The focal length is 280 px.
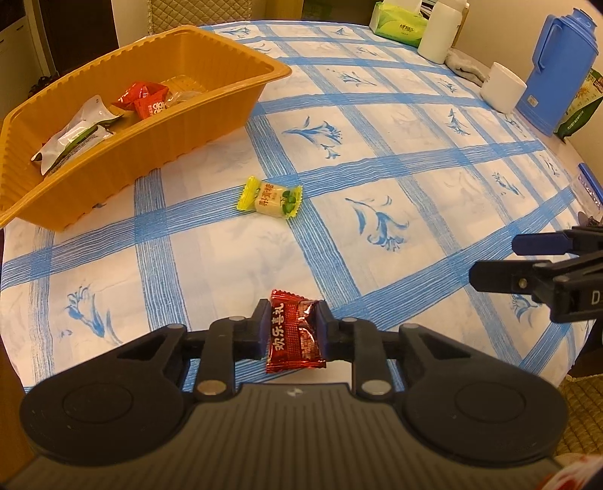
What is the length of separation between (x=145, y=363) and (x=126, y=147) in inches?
6.53

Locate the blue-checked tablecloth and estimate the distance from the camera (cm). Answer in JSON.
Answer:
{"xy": [395, 158], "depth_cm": 26.4}

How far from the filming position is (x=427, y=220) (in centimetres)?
22.7

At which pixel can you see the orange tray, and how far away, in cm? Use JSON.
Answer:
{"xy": [211, 113], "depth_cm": 20.7}

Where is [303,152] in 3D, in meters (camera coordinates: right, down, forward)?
(0.009, -0.079, 0.251)

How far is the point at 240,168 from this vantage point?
0.232 meters

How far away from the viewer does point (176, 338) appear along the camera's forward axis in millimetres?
82

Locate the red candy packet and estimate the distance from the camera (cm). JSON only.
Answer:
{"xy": [294, 336], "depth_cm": 13.9}

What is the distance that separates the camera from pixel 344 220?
21.6 cm

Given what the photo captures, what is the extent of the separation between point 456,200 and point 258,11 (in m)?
1.365

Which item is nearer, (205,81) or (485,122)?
(205,81)

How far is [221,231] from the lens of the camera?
19.8 centimetres

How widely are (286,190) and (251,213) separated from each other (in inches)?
1.24

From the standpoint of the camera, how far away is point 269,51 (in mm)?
374

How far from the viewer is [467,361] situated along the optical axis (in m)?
0.063

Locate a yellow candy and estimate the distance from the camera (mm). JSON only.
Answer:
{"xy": [269, 197], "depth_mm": 204}

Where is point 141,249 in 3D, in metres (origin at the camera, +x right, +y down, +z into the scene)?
(-0.111, 0.008, 0.182)

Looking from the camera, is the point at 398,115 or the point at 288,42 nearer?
the point at 398,115

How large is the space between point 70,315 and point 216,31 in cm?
53.6

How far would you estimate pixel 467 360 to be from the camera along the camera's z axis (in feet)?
0.207

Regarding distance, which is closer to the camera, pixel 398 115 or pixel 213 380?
pixel 213 380
